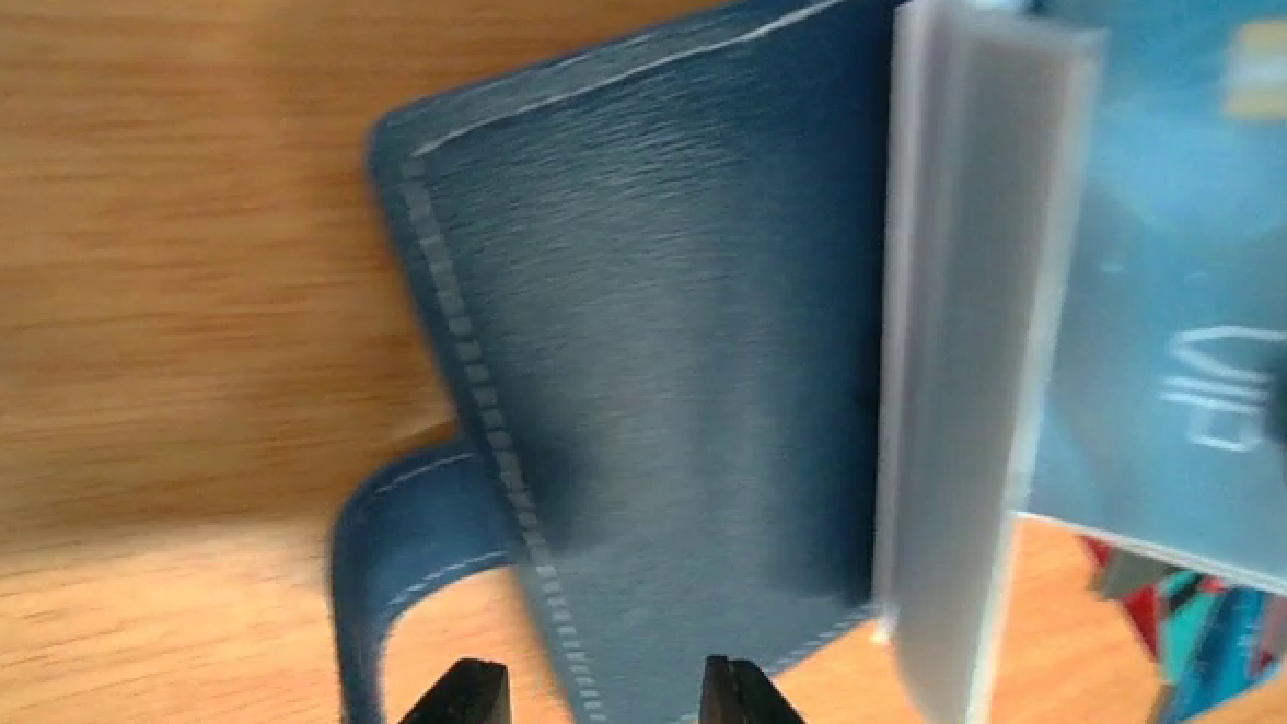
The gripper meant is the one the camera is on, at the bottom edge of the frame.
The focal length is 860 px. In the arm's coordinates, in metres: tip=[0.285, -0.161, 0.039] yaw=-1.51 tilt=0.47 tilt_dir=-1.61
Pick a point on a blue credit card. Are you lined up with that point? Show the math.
Blue credit card: at (1183, 353)
Spot straight below the gripper: (524, 577)
Offset right in the picture ≈ 0.081 m
Offset up in the picture ≈ 0.029 m
Picture right, in the arm's axes = (cos(yaw), sin(yaw)) = (cos(-1.51), sin(-1.51)) = (0.061, -0.998)
Picture up, in the arm's axes = (-sin(yaw), cos(yaw)) = (0.998, 0.061)
Move = offset right · picture right + offset up · picture up = 0.081 · (0.061, -0.998) + 0.029 · (0.998, 0.061) = (0.034, -0.079) m
Target = tip + move = (0.285, -0.161) + (0.034, -0.079) = (0.319, -0.240) m
Length of the move = √(0.034² + (-0.079)²) = 0.086 m
Lined up (within 0.02 m)? 0.086 ≥ 0.02, so no
